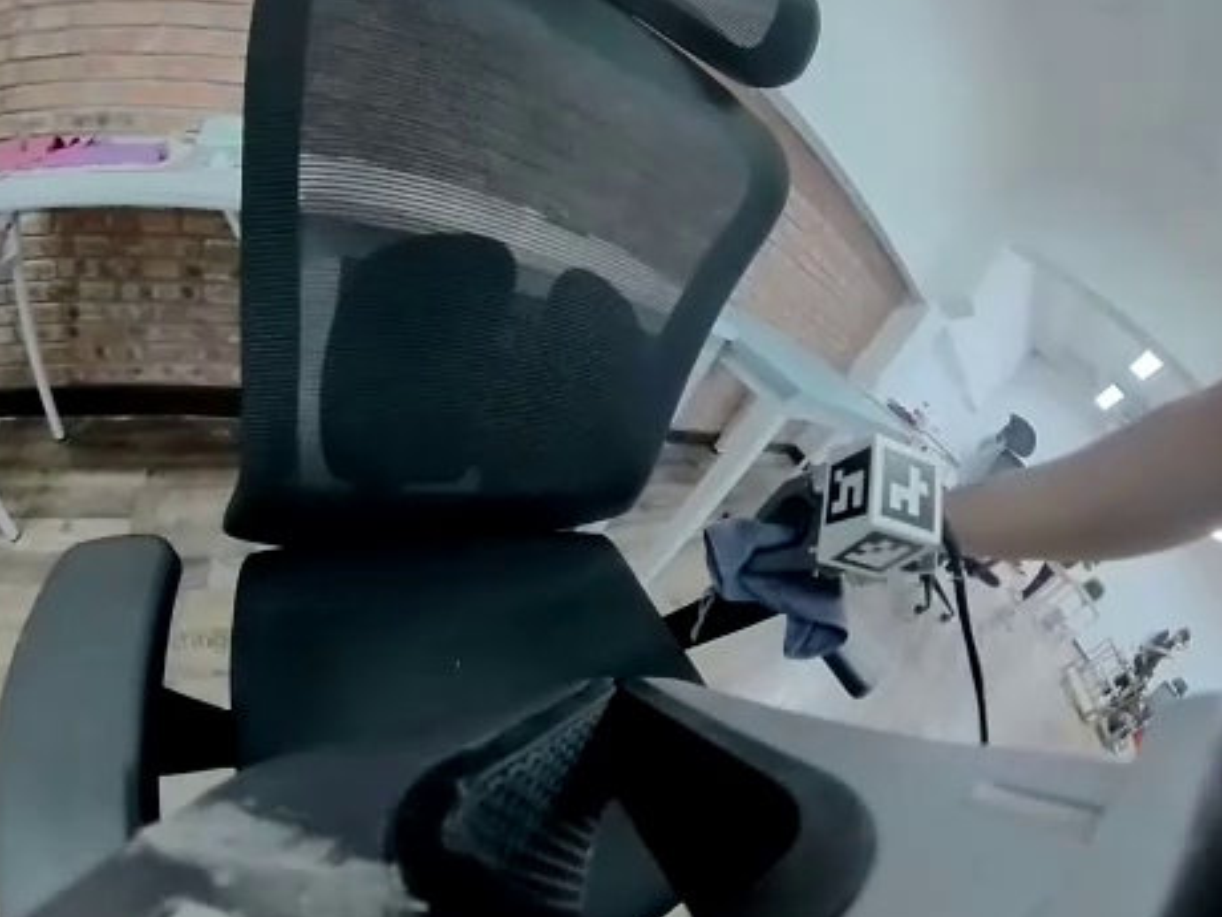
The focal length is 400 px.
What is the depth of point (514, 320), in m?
0.320
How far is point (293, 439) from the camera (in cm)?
26.9
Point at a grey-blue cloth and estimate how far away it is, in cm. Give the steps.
Position in the image: (758, 562)
Opposite edges: (713, 524), (847, 638)
Span in the image = √((847 - 713)² + (638 - 524)²) = 176 px
True span ≈ 17.1 cm
Distance from the camera = focal length × true span / span in the image = 400 × 17.1 / 176 = 38.9 cm
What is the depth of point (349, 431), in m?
0.294
